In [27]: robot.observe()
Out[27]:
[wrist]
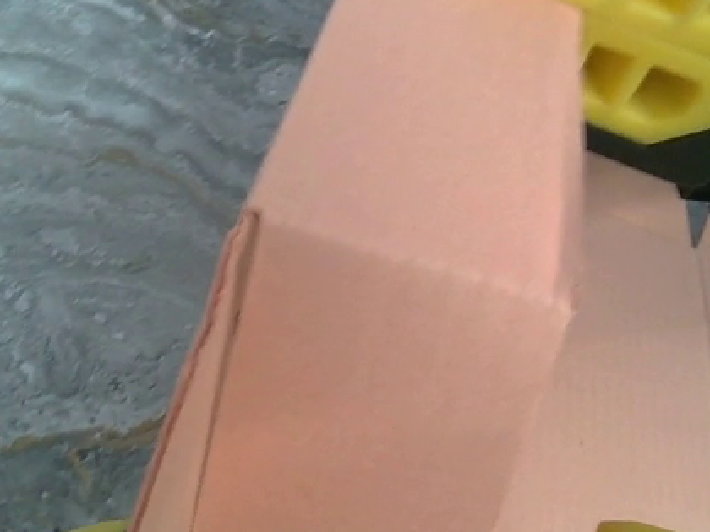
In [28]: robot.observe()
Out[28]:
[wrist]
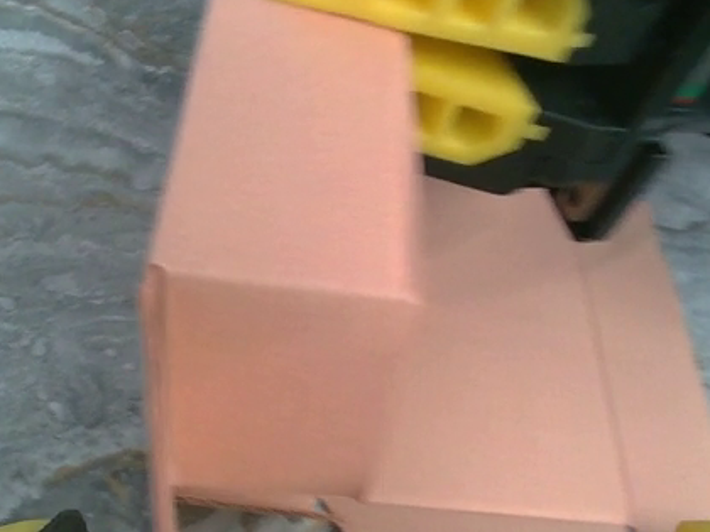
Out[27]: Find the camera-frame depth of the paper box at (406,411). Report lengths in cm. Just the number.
7.6
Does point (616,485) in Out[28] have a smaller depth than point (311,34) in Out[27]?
yes
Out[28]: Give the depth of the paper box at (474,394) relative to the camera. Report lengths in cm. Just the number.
21.5
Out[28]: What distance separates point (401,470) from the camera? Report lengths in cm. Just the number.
19.2
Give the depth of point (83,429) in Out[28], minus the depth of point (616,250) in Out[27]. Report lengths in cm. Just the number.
-6.9
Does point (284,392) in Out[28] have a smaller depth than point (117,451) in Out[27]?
yes
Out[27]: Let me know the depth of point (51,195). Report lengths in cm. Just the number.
18.4
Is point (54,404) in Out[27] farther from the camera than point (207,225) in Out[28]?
yes
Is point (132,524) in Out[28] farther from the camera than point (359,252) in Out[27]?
yes
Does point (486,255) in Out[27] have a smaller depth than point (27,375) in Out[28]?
yes
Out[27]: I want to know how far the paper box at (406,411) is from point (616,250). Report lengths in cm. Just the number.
18.9
